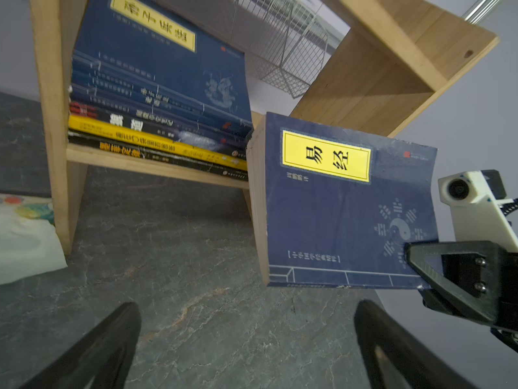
Pushing it away from the image centre, which direction does the navy book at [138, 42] go: right or left? left
In a 1x2 grid whose cells are indexed by increasing x, which cell contains the navy book, column 1 or column 0? column 0
